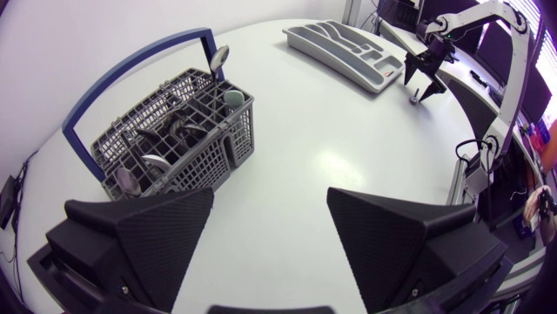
[request] What distance separates the spot at <271, 296> from the camera? Use metres. No need to be exact.
[reply] Roughly 0.21 m.
[request] How far does the camera sit from the spot at <269, 204>? Use metres. No need to be exact.
[reply] I'd say 0.29 m.
[request] From the camera, how far is the spot at <364, 163>? Use metres. No need to be exact.
[reply] Its depth is about 0.34 m.
